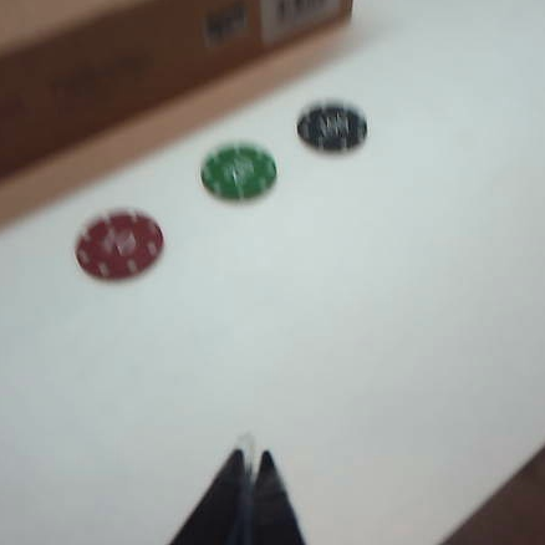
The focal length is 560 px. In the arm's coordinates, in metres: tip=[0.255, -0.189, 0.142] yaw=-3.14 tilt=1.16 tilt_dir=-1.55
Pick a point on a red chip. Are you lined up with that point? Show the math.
Red chip: pixel (120, 244)
Going straight down, the gripper lands: below the image
Gap right in the image ≈ -0.080 m
Gap up in the image ≈ 0.131 m
Image right, in the arm's axes = (cos(yaw), sin(yaw)) = (cos(-3.14), sin(-3.14)) = (-1.000, -0.002)
Image up, in the arm's axes = (-sin(yaw), cos(yaw)) = (0.002, -1.000)
Move = gap right × image right + gap up × image up = -0.080 × (-1.000, -0.002) + 0.131 × (0.002, -1.000) = (0.080, -0.131) m
New position = tip + move = (0.255, -0.189) + (0.080, -0.131) = (0.335, -0.320) m
Distance to move = √(0.080² + (-0.131)²) = 0.153 m
Lined up (within 0.02 m)? 0.153 ≥ 0.02, so no
